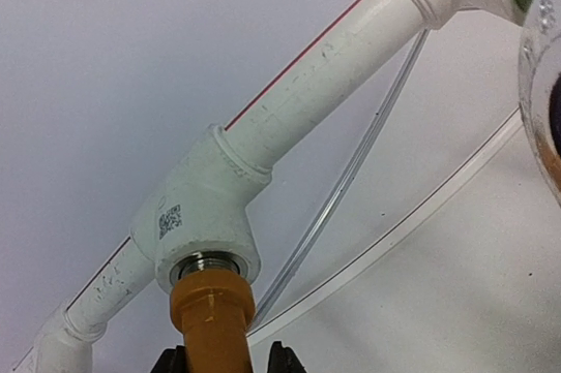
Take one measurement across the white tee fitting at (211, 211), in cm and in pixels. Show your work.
Physical size ≈ 3.5 cm
Edges: (158, 204), (247, 216)
Apparent size = sqrt((247 - 158)^2 + (216 - 204)^2) = 90 px
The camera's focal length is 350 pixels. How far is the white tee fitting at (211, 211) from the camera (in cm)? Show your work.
Distance = focal length * physical size / apparent size = 350 * 3.5 / 90 = 13.6 cm
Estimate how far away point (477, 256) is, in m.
0.365
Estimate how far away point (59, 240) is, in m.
0.482
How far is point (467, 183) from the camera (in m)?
0.421
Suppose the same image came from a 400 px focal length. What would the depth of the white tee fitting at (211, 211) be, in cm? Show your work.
Distance = focal length * physical size / apparent size = 400 * 3.5 / 90 = 15.6 cm
